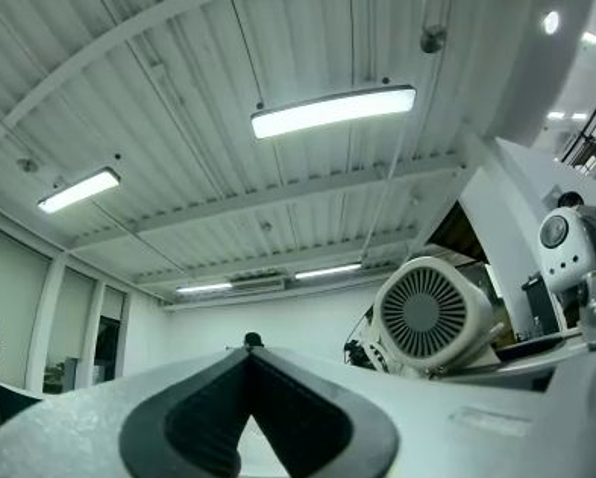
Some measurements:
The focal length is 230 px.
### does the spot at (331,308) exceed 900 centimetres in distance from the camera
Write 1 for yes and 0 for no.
0

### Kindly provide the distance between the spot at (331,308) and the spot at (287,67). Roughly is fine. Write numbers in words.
four hundred forty-five centimetres

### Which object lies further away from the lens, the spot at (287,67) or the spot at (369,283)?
the spot at (369,283)

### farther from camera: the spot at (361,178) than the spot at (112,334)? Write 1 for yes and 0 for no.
0

